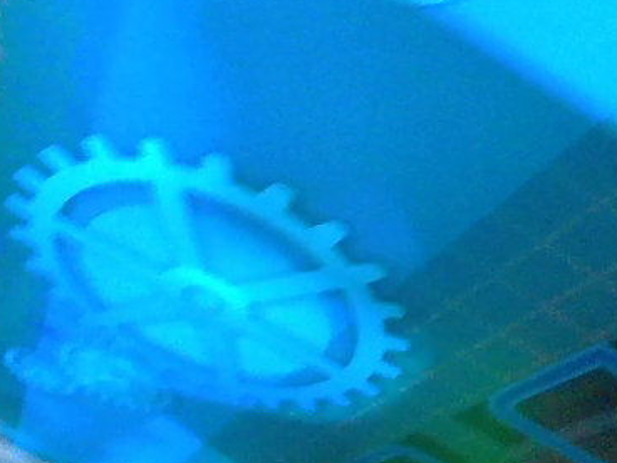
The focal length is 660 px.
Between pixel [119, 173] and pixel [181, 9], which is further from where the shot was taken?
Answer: pixel [119, 173]
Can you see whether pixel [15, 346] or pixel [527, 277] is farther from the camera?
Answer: pixel [15, 346]
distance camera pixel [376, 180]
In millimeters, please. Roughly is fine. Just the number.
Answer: 323
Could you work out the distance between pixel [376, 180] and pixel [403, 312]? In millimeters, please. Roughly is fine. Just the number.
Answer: 108
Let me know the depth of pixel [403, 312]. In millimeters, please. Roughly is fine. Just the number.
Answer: 398
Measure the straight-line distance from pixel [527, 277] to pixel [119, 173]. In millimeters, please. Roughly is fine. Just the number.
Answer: 234
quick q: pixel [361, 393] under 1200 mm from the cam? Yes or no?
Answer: Yes
